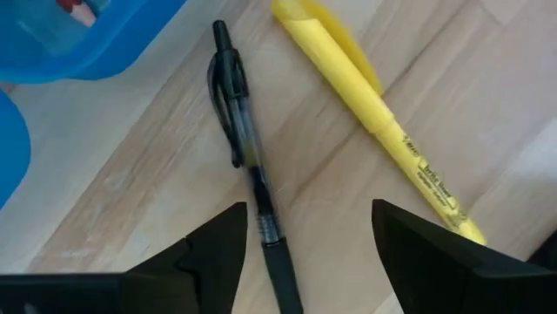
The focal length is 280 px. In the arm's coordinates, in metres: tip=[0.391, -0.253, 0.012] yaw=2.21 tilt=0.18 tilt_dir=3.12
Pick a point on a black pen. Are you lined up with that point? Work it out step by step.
Black pen: at (248, 161)
Spot straight below the gripper: (301, 199)
Error right in the image ≈ -0.022 m
Error up in the image ≈ 0.018 m
Image right, in the arm's axes = (cos(yaw), sin(yaw)) = (cos(2.21), sin(2.21)) = (-0.597, 0.803)
Image up, in the arm's axes = (-sin(yaw), cos(yaw)) = (-0.803, -0.597)
Move = error right * image right + error up * image up = -0.022 * (-0.597, 0.803) + 0.018 * (-0.803, -0.597) = (-0.001, -0.028) m
New position = tip + move = (0.391, -0.253) + (-0.001, -0.028) = (0.390, -0.281) m
Length of the move = sqrt((-0.001)^2 + (-0.028)^2) = 0.028 m
Lined up (within 0.02 m)? 0.028 >= 0.02, so no
